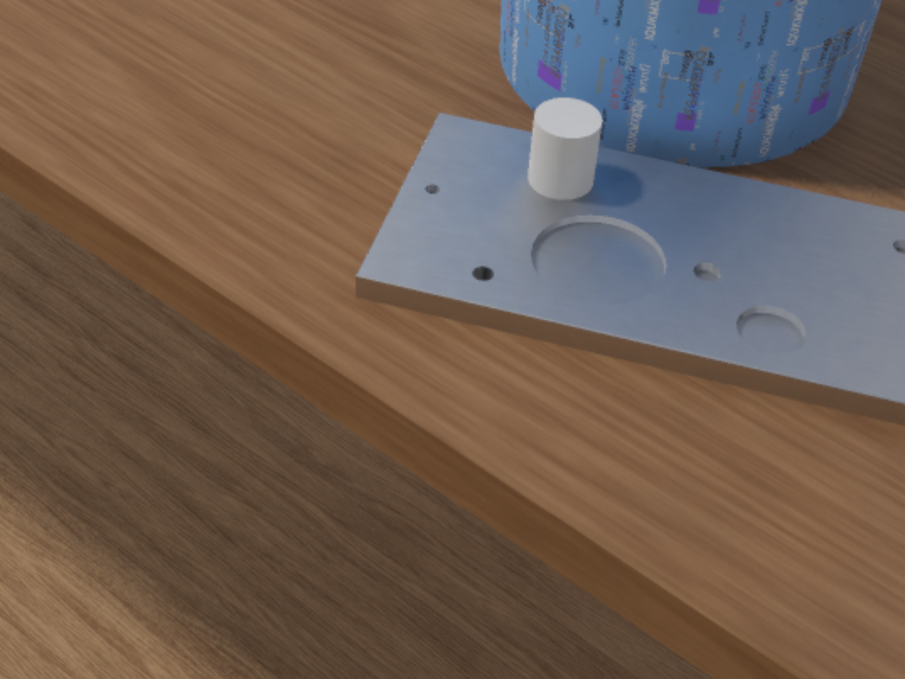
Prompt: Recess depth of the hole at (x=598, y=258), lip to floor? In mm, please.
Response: 3

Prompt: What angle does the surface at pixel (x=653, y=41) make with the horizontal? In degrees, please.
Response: 89

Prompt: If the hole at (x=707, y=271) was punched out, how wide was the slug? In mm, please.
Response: 10

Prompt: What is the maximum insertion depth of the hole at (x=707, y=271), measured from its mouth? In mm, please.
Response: 4

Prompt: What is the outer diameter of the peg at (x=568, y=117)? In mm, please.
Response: 26

